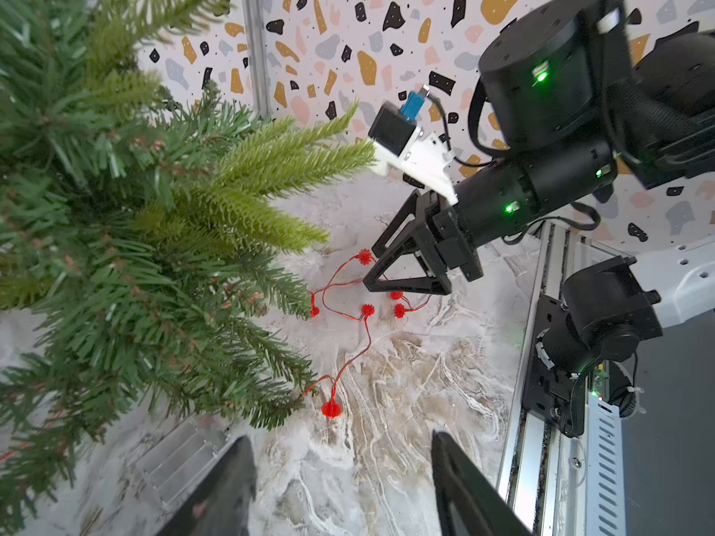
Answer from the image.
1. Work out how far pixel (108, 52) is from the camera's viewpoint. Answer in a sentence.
The image puts pixel (108, 52) at a depth of 4.8 in.
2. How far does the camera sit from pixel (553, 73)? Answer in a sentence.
The camera is separated from pixel (553, 73) by 7.2 in.
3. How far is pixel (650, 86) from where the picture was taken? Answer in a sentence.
Relative to the camera, pixel (650, 86) sits at a depth of 7.8 in.
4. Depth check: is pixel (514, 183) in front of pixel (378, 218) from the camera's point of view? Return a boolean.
True
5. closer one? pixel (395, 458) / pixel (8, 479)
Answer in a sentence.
Between pixel (8, 479) and pixel (395, 458), the nearer to the camera turns out to be pixel (8, 479).
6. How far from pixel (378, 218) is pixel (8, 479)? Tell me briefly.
Straight-line distance, pixel (8, 479) to pixel (378, 218): 20.9 in.
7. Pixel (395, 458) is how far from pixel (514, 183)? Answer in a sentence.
The vector from pixel (514, 183) to pixel (395, 458) has a length of 11.1 in.
